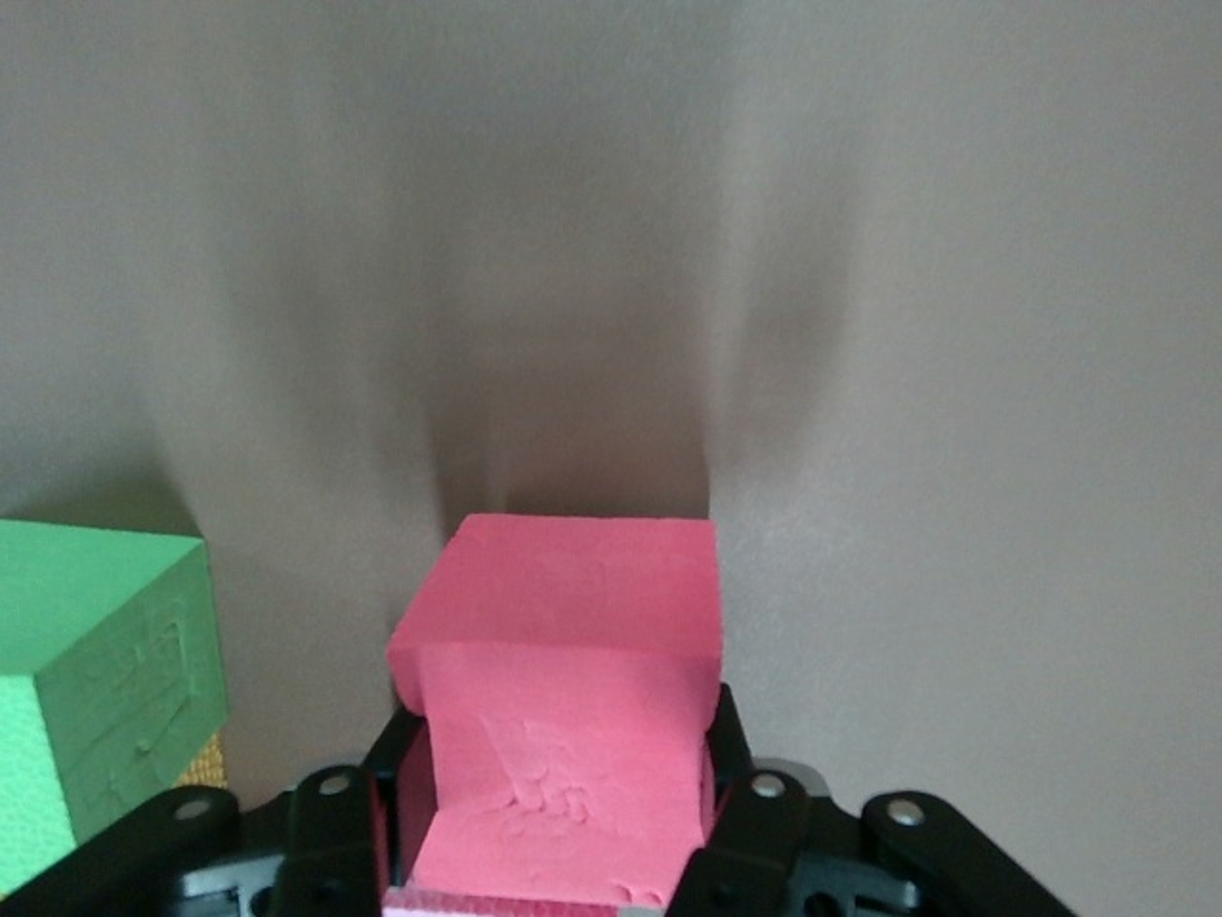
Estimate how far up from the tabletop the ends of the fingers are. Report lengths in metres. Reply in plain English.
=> The tool tip's height over the tabletop is 0.043 meters.
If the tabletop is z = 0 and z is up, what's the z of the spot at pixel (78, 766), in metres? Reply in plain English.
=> Measured up from the tabletop, the spot at pixel (78, 766) is at 0.055 meters.
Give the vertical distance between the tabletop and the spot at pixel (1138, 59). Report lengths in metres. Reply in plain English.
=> The spot at pixel (1138, 59) is 0.000 meters above the tabletop.
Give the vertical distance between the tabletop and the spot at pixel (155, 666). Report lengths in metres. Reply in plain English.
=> Relative to the tabletop, the height of the spot at pixel (155, 666) is 0.027 meters.
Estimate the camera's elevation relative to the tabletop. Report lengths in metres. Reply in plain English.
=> The camera is 0.175 meters above the tabletop.
